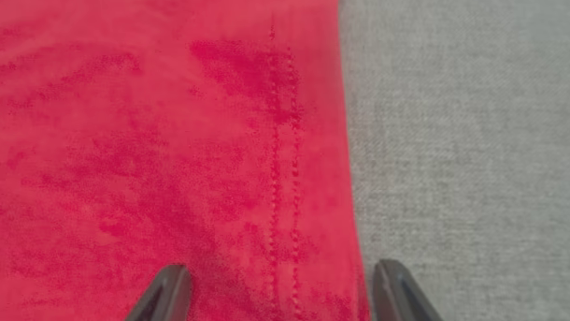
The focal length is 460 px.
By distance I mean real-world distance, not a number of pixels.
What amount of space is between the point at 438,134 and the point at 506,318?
48 mm

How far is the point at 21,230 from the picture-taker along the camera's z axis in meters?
0.104

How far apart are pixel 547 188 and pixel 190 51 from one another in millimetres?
98

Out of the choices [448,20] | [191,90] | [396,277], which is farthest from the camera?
[448,20]

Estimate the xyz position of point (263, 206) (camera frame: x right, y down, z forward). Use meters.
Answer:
(-0.005, 0.011, 0.106)

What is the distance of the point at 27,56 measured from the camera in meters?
0.130

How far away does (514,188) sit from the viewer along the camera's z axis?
11.1cm

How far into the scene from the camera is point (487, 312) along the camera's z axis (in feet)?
0.310

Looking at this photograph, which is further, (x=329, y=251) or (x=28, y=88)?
(x=28, y=88)

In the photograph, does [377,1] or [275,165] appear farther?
[377,1]

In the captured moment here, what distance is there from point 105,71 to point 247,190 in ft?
0.170

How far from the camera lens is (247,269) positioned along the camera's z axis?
0.097 m

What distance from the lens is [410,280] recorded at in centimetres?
9.3

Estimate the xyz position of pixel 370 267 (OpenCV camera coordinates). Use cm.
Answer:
(1.9, 2.4, 10.0)

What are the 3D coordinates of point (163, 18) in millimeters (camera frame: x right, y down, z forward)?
(-35, -40, 139)

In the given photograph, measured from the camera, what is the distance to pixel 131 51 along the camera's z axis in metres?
0.129

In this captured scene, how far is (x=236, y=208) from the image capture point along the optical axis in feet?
0.346

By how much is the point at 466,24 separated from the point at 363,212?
0.239 ft

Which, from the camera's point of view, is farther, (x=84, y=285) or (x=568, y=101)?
(x=568, y=101)

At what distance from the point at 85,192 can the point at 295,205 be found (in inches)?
1.98

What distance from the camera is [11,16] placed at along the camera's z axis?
0.459 ft

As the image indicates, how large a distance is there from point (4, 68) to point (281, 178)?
0.272ft

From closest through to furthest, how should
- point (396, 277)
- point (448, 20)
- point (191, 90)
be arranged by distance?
point (396, 277) < point (191, 90) < point (448, 20)
